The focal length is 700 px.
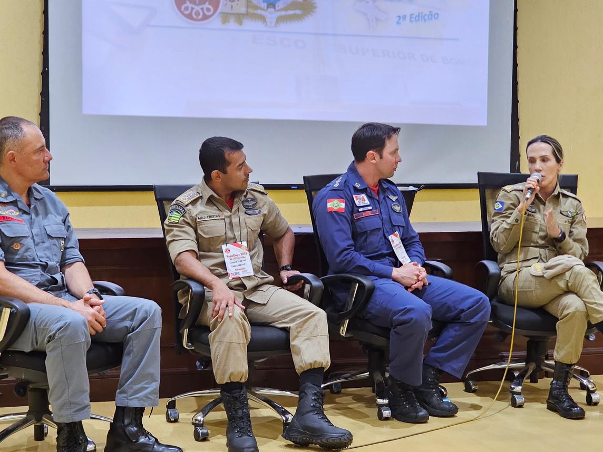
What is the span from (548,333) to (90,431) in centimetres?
208

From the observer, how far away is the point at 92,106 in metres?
4.18

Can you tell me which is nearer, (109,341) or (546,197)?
(109,341)

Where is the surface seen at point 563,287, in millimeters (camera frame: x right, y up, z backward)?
(1202, -284, -3239)

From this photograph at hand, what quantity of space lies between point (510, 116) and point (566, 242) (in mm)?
1728

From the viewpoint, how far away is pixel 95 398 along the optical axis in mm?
3362

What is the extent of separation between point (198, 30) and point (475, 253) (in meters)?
2.12

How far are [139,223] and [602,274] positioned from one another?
2.61 m

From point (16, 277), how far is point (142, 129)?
1951mm

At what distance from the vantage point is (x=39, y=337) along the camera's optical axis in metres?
2.36

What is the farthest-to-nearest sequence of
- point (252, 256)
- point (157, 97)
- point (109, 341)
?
point (157, 97)
point (252, 256)
point (109, 341)

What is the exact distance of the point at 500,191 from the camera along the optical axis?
138 inches

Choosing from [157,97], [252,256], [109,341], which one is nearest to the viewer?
[109,341]

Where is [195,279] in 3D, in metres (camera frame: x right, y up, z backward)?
(-0.43, -0.22, -2.87)

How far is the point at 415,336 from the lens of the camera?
2929 mm

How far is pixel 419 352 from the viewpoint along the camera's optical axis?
2947 millimetres

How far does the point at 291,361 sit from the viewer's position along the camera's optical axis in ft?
11.8

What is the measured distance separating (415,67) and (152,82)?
1712 millimetres

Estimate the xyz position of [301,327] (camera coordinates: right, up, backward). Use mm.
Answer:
(-1, -406, -2801)

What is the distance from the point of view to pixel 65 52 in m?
4.13

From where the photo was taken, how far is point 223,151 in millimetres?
2967

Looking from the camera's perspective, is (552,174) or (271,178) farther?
(271,178)

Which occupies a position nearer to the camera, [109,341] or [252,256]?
[109,341]
